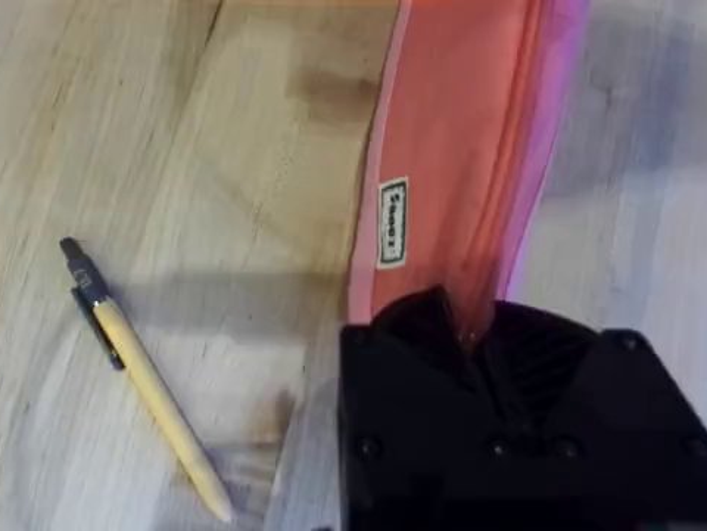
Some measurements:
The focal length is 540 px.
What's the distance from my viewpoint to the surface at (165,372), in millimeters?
246 mm
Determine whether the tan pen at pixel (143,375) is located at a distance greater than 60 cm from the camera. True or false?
False
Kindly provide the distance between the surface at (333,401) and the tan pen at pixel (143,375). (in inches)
3 in
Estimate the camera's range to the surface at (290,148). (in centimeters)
27 cm
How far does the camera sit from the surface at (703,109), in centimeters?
30 cm
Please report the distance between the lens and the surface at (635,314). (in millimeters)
279 mm
